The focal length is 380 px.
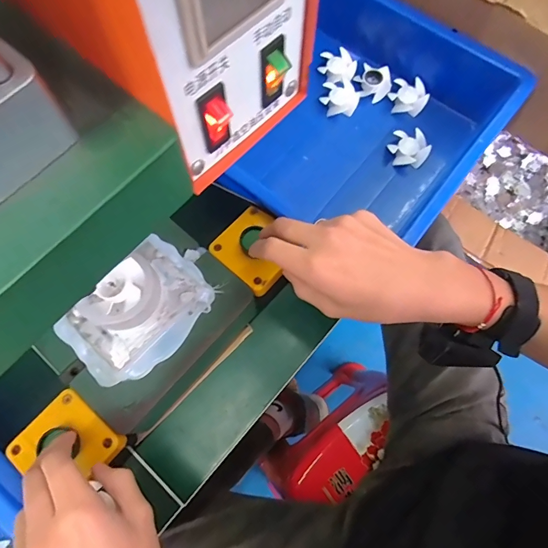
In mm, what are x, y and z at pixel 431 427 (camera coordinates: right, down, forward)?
(206, 201, 501)

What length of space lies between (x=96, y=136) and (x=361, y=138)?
386 millimetres

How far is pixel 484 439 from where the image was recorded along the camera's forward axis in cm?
49.0

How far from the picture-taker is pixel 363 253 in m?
0.277

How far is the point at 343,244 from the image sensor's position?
27.8cm

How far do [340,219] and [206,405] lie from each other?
222mm

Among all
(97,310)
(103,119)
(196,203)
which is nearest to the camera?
(103,119)

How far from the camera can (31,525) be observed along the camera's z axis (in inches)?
9.08

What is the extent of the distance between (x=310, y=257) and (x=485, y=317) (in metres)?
0.137

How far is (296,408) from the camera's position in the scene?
31.60 inches

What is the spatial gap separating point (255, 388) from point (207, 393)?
47 mm

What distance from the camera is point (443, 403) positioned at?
508 mm

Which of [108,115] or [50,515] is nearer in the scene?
[108,115]

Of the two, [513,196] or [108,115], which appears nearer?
[108,115]

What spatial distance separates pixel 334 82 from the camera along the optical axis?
0.478 meters

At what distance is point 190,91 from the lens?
0.142 m

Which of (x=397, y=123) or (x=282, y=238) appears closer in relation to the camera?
(x=282, y=238)

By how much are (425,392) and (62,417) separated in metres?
0.427

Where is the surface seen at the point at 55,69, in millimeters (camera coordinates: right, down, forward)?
(-81, -76, 142)

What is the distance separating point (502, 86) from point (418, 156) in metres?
0.110

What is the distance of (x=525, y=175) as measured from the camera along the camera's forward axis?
1.132 meters

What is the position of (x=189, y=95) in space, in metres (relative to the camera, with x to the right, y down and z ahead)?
(-0.031, -0.066, 0.143)

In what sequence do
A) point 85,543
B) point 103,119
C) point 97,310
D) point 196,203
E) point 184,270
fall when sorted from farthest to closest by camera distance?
1. point 196,203
2. point 184,270
3. point 97,310
4. point 85,543
5. point 103,119
